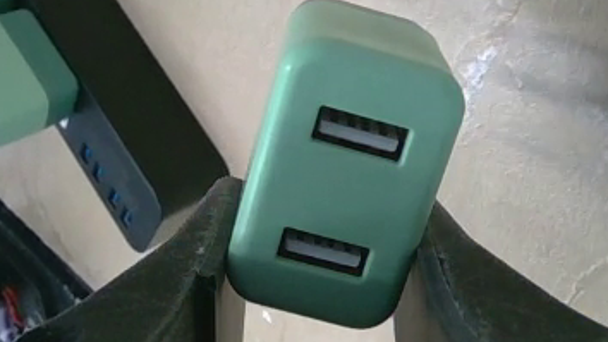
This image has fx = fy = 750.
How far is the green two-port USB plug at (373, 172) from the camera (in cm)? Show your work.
Actual size: about 2.7 cm
Edges: (257, 140), (437, 191)
Size in pixels = sqrt((437 - 257)^2 + (191 - 140)^2) = 187 px
Depth = focal length * actual size / size in pixels = 750 * 2.7 / 187 = 10.8 cm
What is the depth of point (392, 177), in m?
0.11
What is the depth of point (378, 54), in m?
0.10
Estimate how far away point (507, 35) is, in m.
0.17
